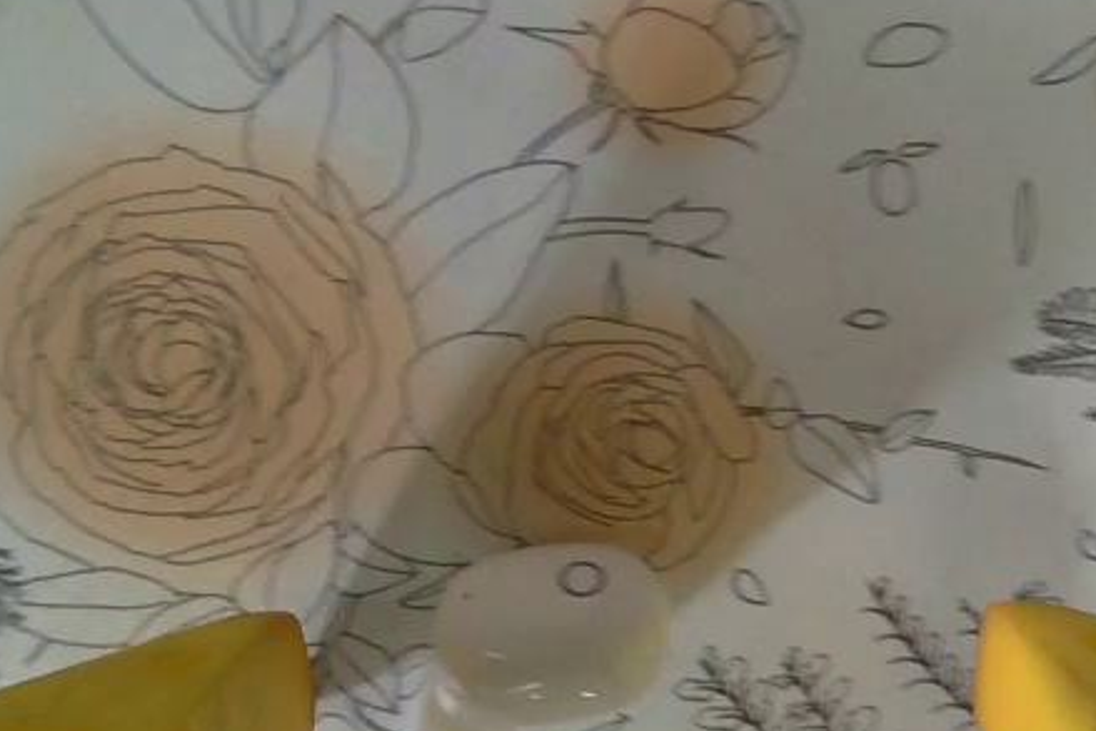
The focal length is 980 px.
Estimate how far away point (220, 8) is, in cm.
8.9
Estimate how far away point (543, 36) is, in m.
0.09
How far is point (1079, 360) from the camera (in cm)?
10.2
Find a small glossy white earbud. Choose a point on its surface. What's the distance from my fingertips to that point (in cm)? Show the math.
Where the fingertips would meet: at (646, 657), depth ≈ 9.3 cm
Small glossy white earbud: at (552, 629), depth ≈ 9.6 cm
Forward = object depth - fingertip depth = 9.6 - 9.3 = 0.3 cm
Right of the fingertips ≈ -0.9 cm
Down from the fingertips ≈ -0.2 cm
Distance = √(forward² + right² + down²) = √(0.3² + (-0.9)² + (-0.2)²) = 1.0 cm
